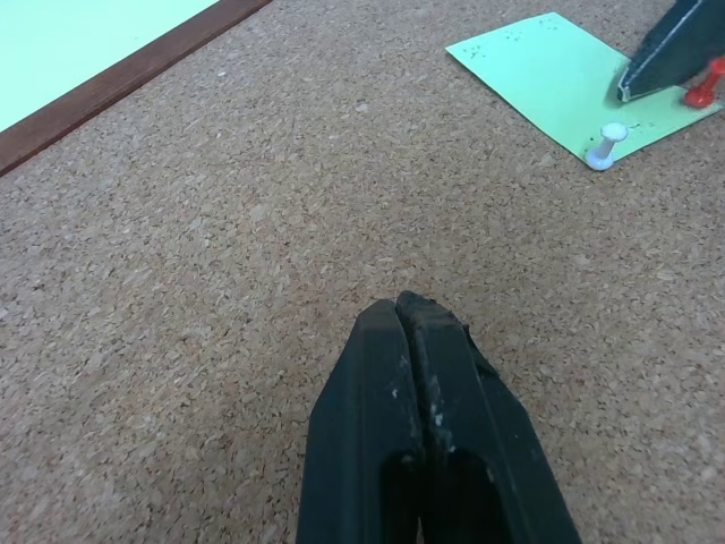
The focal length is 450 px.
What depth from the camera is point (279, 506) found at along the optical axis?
88 millimetres

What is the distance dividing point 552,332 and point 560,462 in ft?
0.094

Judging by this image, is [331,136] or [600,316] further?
[331,136]

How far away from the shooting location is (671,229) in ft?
0.383

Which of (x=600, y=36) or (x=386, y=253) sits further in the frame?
(x=600, y=36)

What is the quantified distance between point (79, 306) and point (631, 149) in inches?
6.37

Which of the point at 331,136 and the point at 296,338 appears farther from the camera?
the point at 331,136

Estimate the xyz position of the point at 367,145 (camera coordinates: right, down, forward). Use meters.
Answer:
(0.001, -0.041, 0.141)

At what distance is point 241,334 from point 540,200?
0.088m

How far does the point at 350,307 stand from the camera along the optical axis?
0.110 metres

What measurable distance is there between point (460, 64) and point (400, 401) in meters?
0.140

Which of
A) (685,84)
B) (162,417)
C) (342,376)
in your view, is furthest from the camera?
(685,84)

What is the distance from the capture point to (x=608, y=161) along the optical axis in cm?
12.7

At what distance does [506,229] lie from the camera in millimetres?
120

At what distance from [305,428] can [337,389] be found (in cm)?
2.7

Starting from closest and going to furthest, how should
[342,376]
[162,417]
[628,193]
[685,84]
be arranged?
[342,376], [162,417], [628,193], [685,84]

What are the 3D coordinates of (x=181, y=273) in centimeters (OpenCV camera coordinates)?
(-4.8, 0.0, 11.9)

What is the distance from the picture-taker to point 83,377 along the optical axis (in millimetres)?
104

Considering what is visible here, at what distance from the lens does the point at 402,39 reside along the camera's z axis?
17.3 centimetres

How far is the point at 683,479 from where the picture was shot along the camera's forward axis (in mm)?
85

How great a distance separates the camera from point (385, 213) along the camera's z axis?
125mm

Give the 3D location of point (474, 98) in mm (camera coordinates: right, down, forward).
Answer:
(38, -60, 151)
